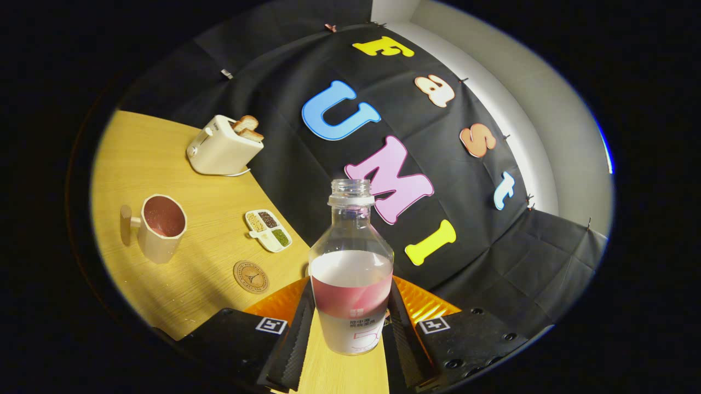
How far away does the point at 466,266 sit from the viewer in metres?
0.862

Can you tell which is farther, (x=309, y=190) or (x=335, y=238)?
(x=309, y=190)

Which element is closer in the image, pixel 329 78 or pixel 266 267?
pixel 266 267

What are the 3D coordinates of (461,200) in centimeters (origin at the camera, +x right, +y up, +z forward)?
(54.1, 2.0, 79.9)

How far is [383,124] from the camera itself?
72.6 cm

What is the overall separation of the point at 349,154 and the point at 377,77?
511 mm

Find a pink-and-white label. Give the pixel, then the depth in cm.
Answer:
[351,273], 10.0 cm

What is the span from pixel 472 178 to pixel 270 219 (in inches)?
36.98

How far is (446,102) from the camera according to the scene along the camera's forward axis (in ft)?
2.364

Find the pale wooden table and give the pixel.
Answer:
(164, 164)

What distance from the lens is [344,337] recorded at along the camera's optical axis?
0.106 metres

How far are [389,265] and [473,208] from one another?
3.047ft

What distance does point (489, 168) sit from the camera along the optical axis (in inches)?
30.97

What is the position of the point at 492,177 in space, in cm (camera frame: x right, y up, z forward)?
(77.8, 17.2, 79.5)

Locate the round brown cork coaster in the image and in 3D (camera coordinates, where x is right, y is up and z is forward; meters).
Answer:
[251, 277], at (-0.214, -0.174, 0.297)

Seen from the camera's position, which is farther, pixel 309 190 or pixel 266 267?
pixel 309 190

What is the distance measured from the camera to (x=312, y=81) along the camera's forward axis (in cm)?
67.8

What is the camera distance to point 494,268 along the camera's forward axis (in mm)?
734

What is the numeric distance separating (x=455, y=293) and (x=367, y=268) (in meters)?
1.017

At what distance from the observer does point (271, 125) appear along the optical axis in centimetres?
70.6
